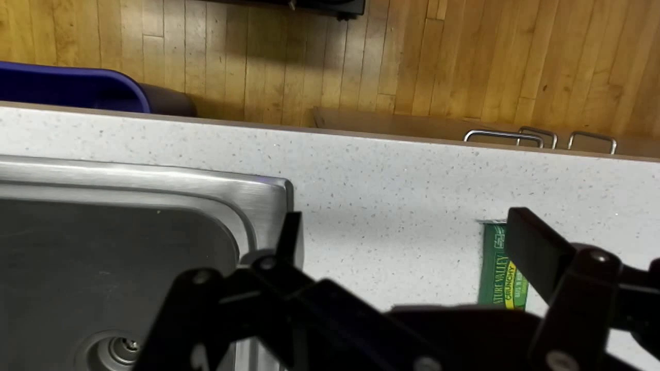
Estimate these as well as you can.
1. Does the blue bin at 77,88 sit beyond the 20 in mark from the camera?
Yep.
2. Measure the blue bin at 77,88 to the sachet at 493,278, straight line. Measure in inches.
30.6
3. At what distance from the camera does the sachet at 493,278 appear? Measure in inches.
15.6
